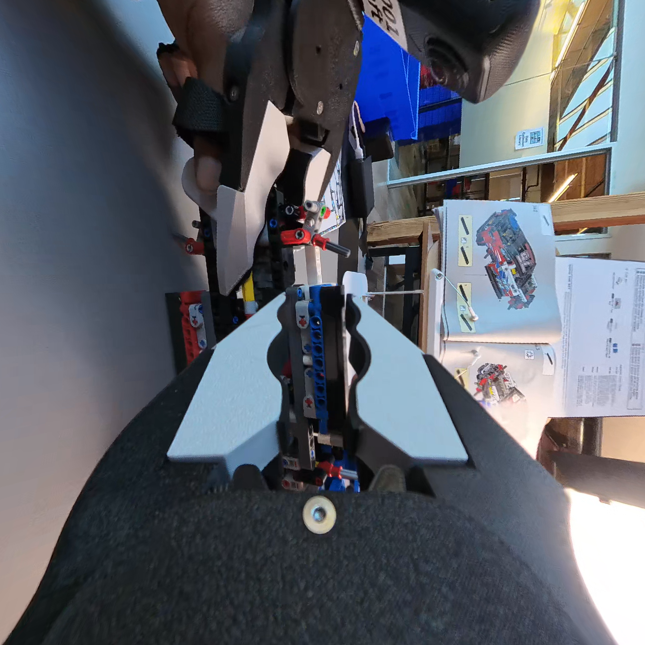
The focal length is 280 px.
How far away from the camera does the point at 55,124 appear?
0.448 ft

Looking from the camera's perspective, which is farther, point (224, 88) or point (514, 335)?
point (514, 335)

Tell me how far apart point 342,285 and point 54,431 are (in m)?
0.17

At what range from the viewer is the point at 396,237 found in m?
2.54

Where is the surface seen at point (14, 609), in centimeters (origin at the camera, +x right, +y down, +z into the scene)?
(-14.4, 13.5, 12.8)

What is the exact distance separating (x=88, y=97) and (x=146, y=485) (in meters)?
0.20

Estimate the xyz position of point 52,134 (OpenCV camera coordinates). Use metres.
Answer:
(-0.134, -0.093, 0.135)

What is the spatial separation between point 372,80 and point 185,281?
0.50 meters

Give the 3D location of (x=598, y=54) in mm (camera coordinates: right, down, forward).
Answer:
(3168, -3070, 3170)

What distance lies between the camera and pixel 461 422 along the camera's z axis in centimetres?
7.1

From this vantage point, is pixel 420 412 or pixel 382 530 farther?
pixel 420 412

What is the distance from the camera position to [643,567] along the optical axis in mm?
395

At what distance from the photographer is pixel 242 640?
3.7cm

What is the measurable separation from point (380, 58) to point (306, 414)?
54.0cm

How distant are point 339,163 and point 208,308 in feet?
1.32

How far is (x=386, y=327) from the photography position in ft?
0.35

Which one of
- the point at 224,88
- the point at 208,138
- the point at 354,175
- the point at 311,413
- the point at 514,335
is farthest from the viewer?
the point at 354,175

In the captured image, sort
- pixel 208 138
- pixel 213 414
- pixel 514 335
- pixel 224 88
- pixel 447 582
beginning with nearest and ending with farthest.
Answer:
1. pixel 447 582
2. pixel 213 414
3. pixel 224 88
4. pixel 208 138
5. pixel 514 335

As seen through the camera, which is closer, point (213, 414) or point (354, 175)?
point (213, 414)

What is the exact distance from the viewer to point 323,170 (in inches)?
7.25

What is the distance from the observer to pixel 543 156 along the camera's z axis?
10.290ft

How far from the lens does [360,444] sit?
7.4cm

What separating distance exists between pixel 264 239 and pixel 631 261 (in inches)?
26.75
